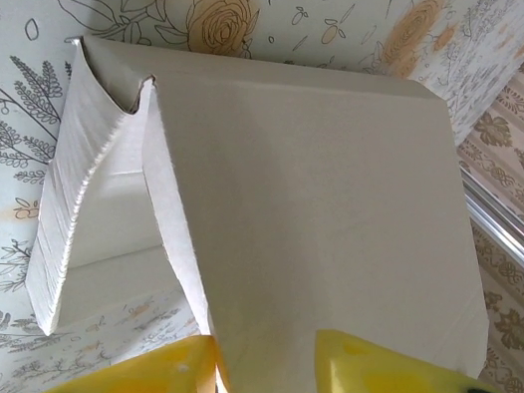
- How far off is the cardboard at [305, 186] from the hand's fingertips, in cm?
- 5.0 cm
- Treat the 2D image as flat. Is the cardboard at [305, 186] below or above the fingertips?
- above
